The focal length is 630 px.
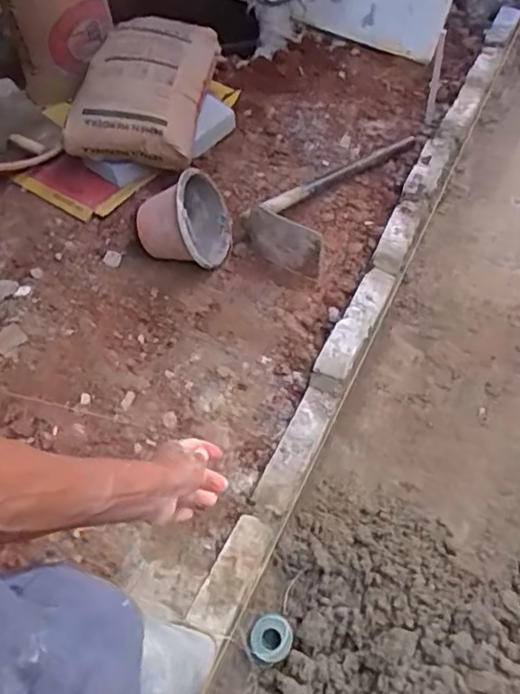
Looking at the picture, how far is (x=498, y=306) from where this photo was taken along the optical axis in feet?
5.892

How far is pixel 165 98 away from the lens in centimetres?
166.4

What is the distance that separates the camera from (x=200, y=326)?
1620mm

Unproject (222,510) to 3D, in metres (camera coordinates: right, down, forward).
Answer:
(-0.080, 0.343, 1.339)

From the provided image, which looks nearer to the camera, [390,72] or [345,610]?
[345,610]

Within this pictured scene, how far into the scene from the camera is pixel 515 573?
1407 mm

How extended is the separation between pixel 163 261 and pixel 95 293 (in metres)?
0.198

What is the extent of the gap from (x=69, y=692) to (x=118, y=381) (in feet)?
3.644

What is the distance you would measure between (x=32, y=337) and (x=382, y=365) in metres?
0.917

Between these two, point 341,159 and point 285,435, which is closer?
point 285,435

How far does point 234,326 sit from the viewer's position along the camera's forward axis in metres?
1.609

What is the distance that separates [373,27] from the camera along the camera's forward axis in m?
2.040

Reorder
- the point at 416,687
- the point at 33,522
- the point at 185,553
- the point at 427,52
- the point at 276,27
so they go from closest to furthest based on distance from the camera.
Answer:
the point at 33,522 → the point at 416,687 → the point at 185,553 → the point at 427,52 → the point at 276,27

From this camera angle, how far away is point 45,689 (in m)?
0.435

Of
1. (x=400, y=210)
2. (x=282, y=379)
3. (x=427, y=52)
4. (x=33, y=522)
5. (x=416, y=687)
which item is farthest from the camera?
(x=427, y=52)

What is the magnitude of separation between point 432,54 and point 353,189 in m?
0.546

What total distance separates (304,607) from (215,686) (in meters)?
0.239

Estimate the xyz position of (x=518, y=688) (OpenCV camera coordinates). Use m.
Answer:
(0.465, 0.613, 1.159)

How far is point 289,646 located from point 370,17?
186.0 centimetres

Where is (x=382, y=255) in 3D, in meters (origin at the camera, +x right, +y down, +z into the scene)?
(0.323, -0.244, 1.650)

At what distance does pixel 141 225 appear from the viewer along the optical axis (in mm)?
1701

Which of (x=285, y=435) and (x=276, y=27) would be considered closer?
(x=285, y=435)

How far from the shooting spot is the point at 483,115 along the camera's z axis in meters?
2.085
